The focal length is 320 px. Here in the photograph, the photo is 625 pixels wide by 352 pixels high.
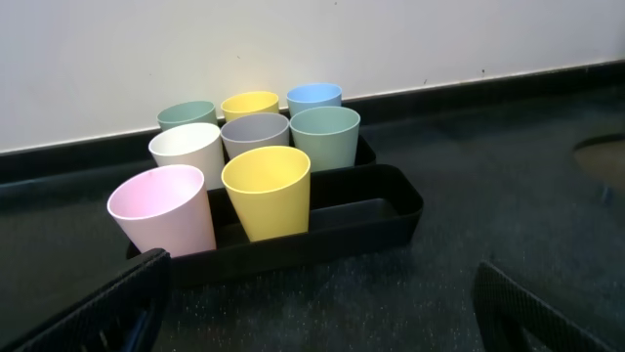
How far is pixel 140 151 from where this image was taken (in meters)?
0.507

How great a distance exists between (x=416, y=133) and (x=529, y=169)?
161 mm

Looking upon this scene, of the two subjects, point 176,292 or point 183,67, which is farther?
point 183,67

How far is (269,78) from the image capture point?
48.8cm

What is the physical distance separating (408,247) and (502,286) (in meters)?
0.240

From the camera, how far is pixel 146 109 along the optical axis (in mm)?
492

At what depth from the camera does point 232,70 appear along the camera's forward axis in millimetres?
480

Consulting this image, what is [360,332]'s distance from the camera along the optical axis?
0.781ft

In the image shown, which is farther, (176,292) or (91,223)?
(91,223)

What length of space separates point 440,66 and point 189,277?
479 mm

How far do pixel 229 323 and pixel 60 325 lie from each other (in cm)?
20.8

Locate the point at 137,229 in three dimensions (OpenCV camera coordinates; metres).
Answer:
(-0.130, 0.041, 0.243)

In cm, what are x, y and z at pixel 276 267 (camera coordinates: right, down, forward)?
(-2.6, 8.3, 29.1)

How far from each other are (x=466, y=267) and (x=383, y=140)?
0.815 ft

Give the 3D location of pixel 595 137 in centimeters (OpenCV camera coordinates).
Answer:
(41.1, -5.6, 44.5)

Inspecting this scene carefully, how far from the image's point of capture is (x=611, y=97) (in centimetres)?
55.9

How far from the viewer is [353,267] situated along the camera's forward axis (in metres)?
0.293

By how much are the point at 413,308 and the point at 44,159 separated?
1.846ft

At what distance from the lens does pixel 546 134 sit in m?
0.464

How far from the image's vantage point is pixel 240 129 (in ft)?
1.270

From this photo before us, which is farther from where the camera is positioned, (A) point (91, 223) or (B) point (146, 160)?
(B) point (146, 160)

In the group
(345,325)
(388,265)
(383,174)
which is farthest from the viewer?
(383,174)

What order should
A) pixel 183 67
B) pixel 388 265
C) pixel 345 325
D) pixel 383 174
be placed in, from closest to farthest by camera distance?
1. pixel 345 325
2. pixel 388 265
3. pixel 383 174
4. pixel 183 67
